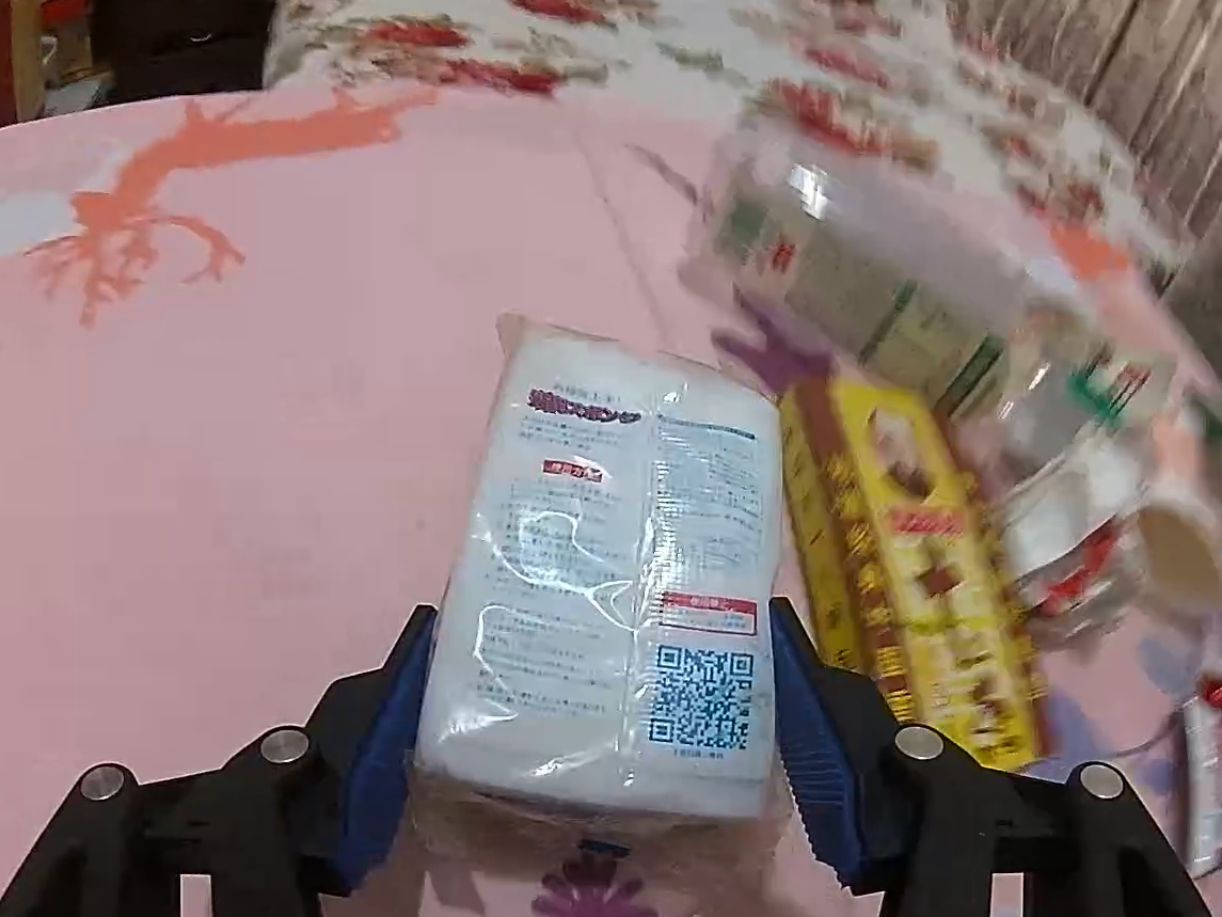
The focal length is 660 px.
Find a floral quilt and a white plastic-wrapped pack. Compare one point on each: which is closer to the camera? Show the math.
Floral quilt: at (701, 30), depth ≈ 68.5 cm
White plastic-wrapped pack: at (600, 661), depth ≈ 10.0 cm
Comparison: 10.0 < 68.5
Closer to the camera: white plastic-wrapped pack
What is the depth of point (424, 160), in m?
0.265
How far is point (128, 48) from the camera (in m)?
1.057
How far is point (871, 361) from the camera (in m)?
0.211
